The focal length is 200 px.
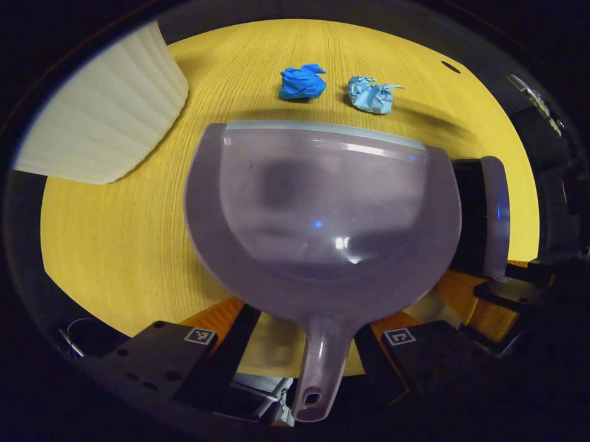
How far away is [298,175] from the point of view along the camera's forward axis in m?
0.157

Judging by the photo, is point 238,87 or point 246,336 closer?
point 246,336

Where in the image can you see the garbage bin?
(104, 116)

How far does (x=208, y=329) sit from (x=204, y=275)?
0.285 feet

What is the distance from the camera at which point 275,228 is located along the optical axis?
0.156 meters

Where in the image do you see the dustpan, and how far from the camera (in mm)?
(318, 209), 157 mm

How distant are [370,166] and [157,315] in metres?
0.286

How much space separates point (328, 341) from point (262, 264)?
0.084 m

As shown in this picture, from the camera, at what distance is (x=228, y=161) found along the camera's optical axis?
15.8 cm

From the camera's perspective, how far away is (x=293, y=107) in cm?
17.9

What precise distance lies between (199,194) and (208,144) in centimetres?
5.2

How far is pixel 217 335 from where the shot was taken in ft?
0.269

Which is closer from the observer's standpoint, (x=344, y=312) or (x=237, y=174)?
(x=344, y=312)

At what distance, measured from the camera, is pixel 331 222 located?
0.156 meters

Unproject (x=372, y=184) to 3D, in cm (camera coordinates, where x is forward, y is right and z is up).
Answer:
(15.4, 6.5, 3.5)

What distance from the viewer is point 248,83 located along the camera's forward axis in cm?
18.2

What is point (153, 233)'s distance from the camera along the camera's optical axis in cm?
16.7

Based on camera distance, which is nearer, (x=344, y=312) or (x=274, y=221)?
(x=344, y=312)

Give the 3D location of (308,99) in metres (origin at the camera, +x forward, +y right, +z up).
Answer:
(0.179, 0.014, 0.154)
